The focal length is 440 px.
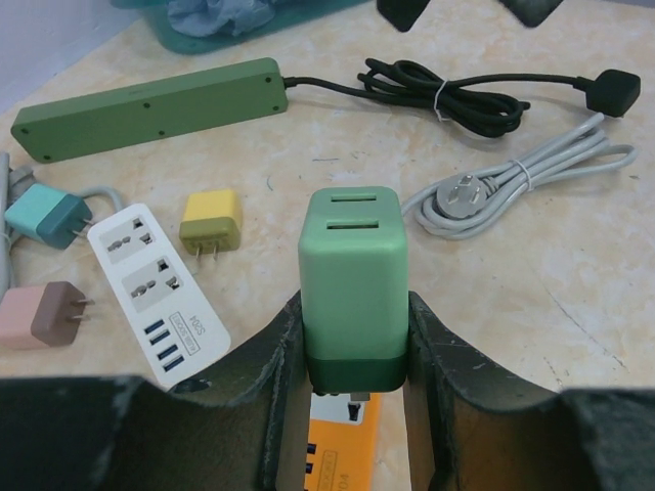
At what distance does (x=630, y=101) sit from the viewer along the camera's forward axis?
1.179 ft

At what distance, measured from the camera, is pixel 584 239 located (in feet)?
1.046

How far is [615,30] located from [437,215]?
358 millimetres

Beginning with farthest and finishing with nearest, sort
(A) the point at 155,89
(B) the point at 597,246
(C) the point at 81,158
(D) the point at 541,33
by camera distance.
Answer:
(D) the point at 541,33 > (C) the point at 81,158 > (A) the point at 155,89 > (B) the point at 597,246

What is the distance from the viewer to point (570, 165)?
1.112 feet

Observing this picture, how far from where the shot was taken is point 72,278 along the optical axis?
0.360m

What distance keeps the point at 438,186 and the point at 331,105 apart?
175 millimetres

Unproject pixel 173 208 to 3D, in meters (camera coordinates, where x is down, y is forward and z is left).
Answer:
(-0.032, 0.391, 0.132)

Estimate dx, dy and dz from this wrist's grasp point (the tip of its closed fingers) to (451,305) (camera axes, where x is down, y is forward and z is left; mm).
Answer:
(22, 154, -76)

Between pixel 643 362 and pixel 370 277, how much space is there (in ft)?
0.845

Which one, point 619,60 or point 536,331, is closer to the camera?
point 536,331

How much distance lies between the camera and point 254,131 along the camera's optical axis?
0.437 metres

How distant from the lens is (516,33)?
1.590 feet

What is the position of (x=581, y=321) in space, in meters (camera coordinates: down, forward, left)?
(0.051, 0.283, -0.170)

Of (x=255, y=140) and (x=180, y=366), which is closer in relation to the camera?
(x=180, y=366)

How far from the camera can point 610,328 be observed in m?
0.278

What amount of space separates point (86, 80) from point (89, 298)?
31.3cm

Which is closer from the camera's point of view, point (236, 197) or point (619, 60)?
point (236, 197)

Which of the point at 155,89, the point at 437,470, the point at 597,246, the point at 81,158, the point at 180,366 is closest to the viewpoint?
the point at 437,470

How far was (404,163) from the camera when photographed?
38.7 cm

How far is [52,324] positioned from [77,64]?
38.3cm

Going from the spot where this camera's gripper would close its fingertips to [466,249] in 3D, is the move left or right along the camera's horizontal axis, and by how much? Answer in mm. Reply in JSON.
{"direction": "right", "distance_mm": 94}

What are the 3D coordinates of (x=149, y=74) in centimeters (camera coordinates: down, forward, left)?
(-19.7, 52.1, 20.3)

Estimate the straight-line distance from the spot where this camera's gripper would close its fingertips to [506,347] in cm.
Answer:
17.5

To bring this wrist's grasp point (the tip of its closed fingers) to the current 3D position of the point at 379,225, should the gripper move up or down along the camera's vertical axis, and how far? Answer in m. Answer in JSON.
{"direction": "up", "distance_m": 0.024}

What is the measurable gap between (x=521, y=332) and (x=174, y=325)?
226mm

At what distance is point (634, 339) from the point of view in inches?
10.68
